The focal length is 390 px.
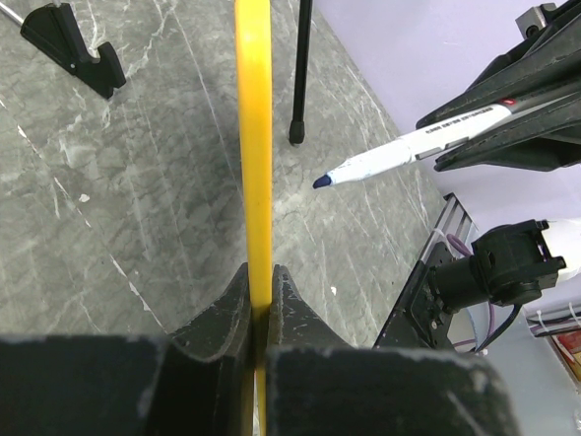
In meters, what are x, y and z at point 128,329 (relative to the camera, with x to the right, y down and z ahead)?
(-0.102, 0.071, 0.239)

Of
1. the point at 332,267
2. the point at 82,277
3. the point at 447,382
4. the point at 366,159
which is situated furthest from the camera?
the point at 332,267

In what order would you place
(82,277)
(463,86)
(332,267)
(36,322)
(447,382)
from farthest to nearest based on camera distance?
(463,86), (332,267), (82,277), (36,322), (447,382)

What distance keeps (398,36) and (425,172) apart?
0.249 metres

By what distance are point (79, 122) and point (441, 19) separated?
615mm

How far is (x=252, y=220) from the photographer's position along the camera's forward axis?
83 mm

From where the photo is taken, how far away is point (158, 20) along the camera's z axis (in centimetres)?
38.9

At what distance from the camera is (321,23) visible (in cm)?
68.9

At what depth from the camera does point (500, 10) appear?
2.008ft

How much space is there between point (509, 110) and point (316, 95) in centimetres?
43.8

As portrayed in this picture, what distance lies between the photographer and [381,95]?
0.755 m

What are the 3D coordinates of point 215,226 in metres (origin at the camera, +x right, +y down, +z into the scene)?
(-0.063, 0.007, 0.324)

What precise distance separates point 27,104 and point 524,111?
11.49 inches

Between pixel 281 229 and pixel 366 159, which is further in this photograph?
pixel 281 229

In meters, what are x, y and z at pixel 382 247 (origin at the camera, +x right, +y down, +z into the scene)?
(0.118, 0.037, 0.496)

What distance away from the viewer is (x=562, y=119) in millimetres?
131

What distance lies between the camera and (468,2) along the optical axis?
2.062ft

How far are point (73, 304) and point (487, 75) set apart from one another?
0.826ft

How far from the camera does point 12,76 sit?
260mm

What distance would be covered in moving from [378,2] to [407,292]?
0.519 meters

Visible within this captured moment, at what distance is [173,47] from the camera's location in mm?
387

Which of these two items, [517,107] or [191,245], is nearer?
[517,107]

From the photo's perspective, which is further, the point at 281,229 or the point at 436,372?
the point at 281,229
